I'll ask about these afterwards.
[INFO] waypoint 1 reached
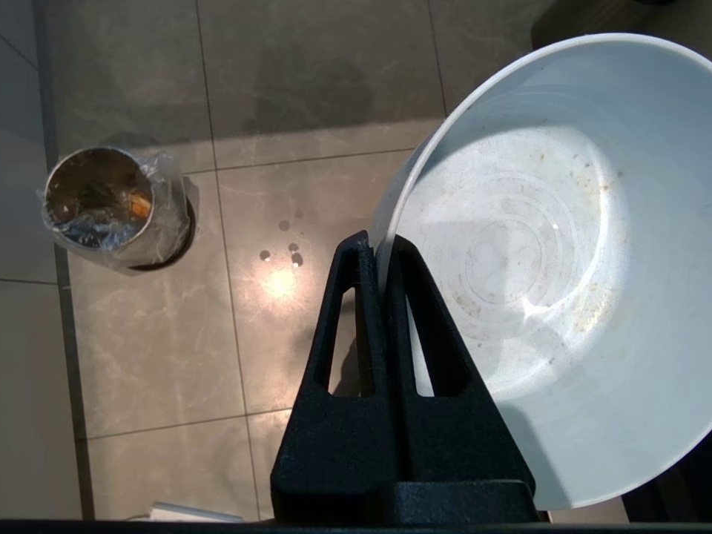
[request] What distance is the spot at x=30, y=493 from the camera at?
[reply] Approximately 80.5 cm.
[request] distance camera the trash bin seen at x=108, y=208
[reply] The camera is 94.7 cm from the trash bin seen at x=108, y=208.
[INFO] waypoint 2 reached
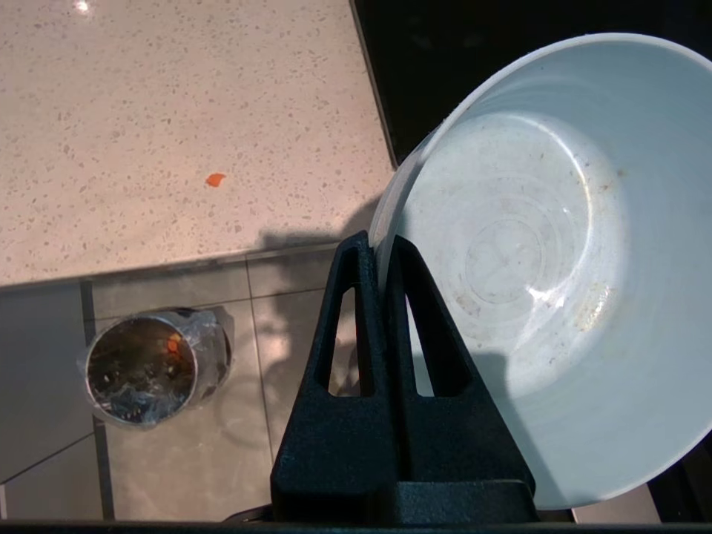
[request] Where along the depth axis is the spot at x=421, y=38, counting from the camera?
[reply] Somewhere near 36.4 cm.
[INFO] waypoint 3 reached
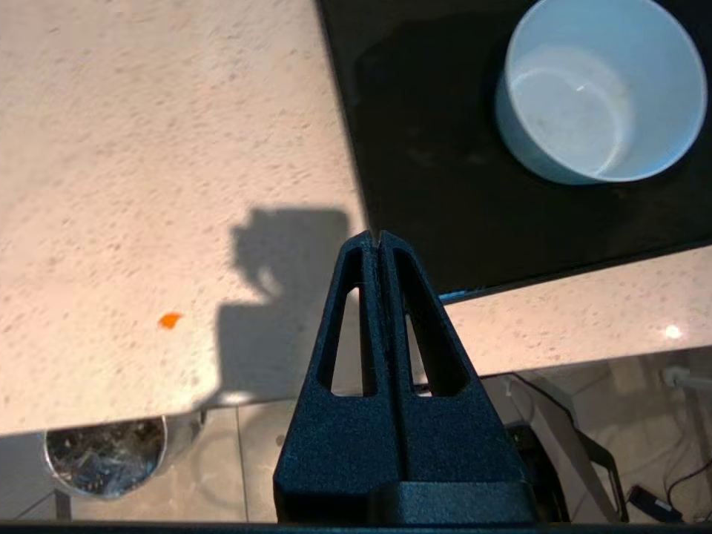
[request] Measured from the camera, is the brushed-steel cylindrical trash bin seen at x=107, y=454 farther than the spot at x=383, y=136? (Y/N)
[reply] Y
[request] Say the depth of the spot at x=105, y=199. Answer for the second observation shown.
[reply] It's 32.5 cm away.
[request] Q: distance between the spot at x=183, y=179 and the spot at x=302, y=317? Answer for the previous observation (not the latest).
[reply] Roughly 83.6 cm in a straight line.
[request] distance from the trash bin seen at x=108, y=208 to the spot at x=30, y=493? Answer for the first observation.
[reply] Roughly 54.0 cm in a straight line.
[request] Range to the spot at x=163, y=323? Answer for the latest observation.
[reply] Approximately 27.6 cm.
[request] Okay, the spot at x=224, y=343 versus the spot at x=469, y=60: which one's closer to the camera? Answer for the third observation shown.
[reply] The spot at x=224, y=343 is the nearer one.
